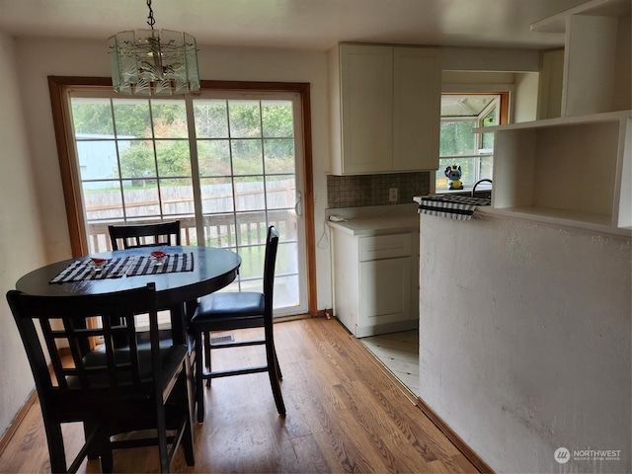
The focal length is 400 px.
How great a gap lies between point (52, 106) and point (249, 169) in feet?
4.50

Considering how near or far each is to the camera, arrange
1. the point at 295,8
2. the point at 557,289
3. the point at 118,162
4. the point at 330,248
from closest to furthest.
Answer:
1. the point at 557,289
2. the point at 295,8
3. the point at 118,162
4. the point at 330,248

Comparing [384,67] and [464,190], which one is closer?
[384,67]

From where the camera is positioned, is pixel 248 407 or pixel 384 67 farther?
pixel 384 67

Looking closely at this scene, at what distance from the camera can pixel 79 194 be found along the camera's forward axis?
2863 mm

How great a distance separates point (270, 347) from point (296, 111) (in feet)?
6.31

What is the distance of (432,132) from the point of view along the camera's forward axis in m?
3.16

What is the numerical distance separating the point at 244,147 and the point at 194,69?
1.30 metres

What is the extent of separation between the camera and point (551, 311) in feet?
4.36

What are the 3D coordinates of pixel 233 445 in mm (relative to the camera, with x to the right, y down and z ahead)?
(-396, 1003, 1928)

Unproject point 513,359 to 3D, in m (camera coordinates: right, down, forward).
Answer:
(0.75, 0.46, 1.51)

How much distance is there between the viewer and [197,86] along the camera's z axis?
1.90 metres

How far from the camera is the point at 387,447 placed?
188 centimetres

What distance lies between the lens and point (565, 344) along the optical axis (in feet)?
4.24

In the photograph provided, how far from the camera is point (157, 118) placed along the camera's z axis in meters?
2.92

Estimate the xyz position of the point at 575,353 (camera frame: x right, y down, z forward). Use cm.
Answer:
(81, 36, 126)

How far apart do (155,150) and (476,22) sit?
236 cm

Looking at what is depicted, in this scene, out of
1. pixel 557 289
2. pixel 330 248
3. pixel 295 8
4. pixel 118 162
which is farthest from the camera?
pixel 330 248

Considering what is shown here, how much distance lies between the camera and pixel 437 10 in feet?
7.62

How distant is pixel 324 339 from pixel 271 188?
1.27 meters

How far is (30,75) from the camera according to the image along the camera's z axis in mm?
2619

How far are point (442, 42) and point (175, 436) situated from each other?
308cm

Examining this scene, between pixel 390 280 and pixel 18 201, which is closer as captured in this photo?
pixel 18 201
